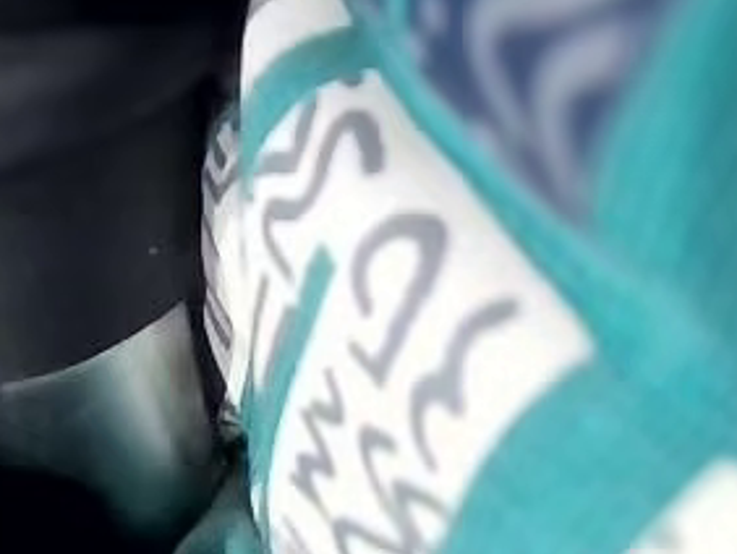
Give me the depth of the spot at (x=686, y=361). 70 millimetres, roughly.
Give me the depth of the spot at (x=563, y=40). 49 millimetres, roughly.
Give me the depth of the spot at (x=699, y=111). 45 millimetres, roughly.
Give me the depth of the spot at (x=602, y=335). 76 millimetres, roughly.
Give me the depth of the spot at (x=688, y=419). 71 millimetres, roughly.
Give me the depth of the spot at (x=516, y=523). 82 millimetres, roughly.
